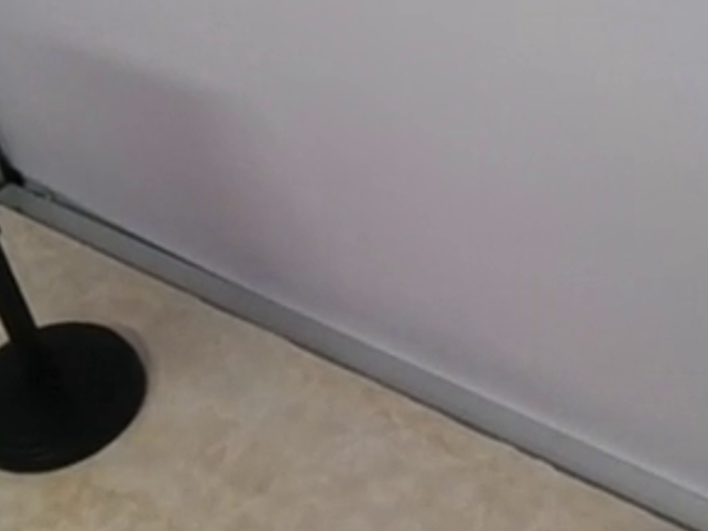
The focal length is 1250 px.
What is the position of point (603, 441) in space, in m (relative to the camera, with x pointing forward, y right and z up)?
(0.661, 0.135, -0.095)

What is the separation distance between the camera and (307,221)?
2.385ft

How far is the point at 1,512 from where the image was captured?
2.217ft

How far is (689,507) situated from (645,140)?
0.212m

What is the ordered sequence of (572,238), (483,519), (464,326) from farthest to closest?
(464,326), (483,519), (572,238)

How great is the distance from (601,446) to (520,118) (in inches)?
7.95

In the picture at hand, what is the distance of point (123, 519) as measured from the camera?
65.8cm

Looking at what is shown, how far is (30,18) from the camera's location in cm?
80.6

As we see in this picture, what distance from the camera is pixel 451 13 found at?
0.549 metres

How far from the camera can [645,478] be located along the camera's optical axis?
2.106 ft

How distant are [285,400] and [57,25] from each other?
0.285 m

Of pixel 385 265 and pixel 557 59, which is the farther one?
pixel 385 265

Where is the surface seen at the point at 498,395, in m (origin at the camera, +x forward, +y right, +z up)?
(0.701, 0.082, -0.073)

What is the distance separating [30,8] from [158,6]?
0.142 meters

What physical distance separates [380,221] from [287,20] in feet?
0.400

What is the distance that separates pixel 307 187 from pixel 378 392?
4.84 inches

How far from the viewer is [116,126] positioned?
0.811 m

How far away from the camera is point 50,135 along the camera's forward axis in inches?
34.95

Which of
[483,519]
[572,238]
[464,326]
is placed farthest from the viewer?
[464,326]

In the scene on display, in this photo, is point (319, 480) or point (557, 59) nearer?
point (557, 59)

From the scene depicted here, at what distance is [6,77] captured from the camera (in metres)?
0.881

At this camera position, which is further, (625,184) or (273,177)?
(273,177)

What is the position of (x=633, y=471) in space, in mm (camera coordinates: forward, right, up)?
(647, 148, -109)
